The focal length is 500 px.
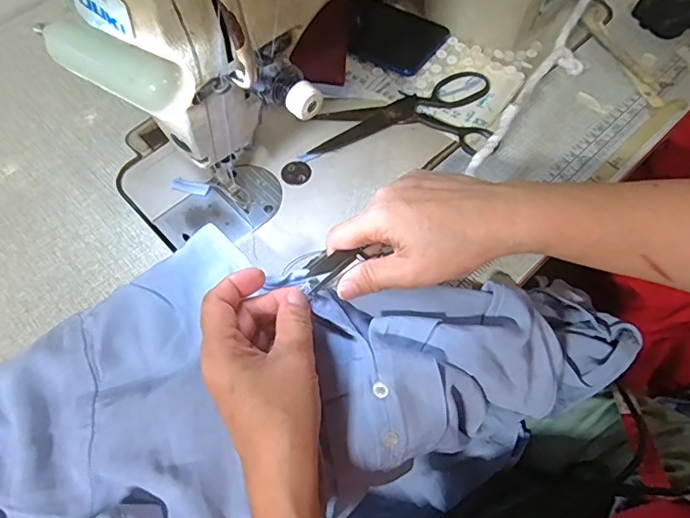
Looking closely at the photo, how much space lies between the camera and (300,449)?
265 millimetres

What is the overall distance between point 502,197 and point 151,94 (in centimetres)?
19.9

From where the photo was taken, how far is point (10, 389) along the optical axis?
1.059 feet

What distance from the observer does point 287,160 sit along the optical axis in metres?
0.425

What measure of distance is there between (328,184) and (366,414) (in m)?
0.189

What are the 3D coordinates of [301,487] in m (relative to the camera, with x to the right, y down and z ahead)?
(-0.023, 0.118, 0.260)

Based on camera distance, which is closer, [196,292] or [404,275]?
[404,275]

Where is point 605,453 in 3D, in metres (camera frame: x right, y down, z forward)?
(0.228, 0.171, 0.442)

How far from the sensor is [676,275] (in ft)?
1.002

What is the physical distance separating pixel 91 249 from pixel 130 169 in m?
0.078

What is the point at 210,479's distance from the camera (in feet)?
1.004

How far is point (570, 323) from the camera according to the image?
0.486 meters

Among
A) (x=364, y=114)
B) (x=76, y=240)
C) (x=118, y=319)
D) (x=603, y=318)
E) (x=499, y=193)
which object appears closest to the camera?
(x=499, y=193)

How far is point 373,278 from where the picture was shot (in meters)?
0.317

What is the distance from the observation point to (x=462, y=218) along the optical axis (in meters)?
0.296

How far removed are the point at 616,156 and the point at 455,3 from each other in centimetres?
19.4

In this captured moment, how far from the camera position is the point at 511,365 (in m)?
0.356

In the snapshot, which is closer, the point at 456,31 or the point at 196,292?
the point at 196,292

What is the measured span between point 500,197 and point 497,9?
9.32 inches

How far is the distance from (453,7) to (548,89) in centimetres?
11.4

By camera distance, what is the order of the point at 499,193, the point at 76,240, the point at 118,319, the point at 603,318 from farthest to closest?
1. the point at 603,318
2. the point at 76,240
3. the point at 118,319
4. the point at 499,193

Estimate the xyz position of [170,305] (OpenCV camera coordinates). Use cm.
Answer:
(-12.1, 3.2, 34.8)

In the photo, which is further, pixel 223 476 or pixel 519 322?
pixel 519 322
